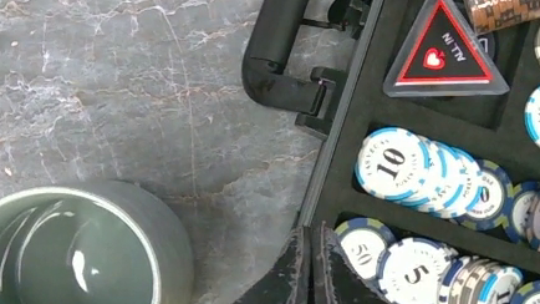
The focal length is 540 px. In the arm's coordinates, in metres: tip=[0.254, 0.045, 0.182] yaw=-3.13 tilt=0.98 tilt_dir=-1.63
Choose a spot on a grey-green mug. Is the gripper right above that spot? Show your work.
Grey-green mug: pixel (70, 261)
Where the gripper would land: (284, 233)
Gap right in the image ≈ -0.122 m
Gap up in the image ≈ -0.016 m
Image right, in the arm's axes = (cos(yaw), sin(yaw)) = (cos(-3.13), sin(-3.13)) = (-1.000, -0.012)
Image up, in the arm's axes = (-sin(yaw), cos(yaw)) = (0.012, -1.000)
Move = gap right × image right + gap up × image up = -0.122 × (-1.000, -0.012) + (-0.016) × (0.012, -1.000) = (0.122, 0.017) m
Goal = tip + move = (0.254, 0.045) + (0.122, 0.017) = (0.376, 0.062) m
Length of the move = √(0.122² + 0.017²) = 0.123 m
Lined up (within 0.02 m)? 0.123 ≥ 0.02, so no
